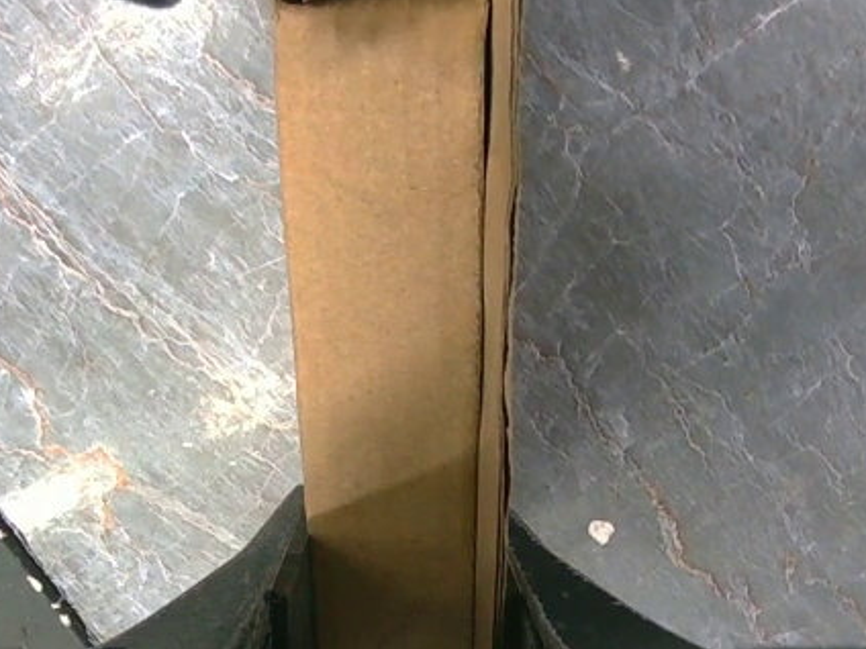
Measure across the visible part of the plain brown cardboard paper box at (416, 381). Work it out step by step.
True span ≈ 2.7 cm
Edges: (299, 381), (505, 381)
Apparent span = 505 − 299 = 206 px
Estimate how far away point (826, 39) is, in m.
0.159
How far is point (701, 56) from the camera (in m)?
0.162
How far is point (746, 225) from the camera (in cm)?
17.4
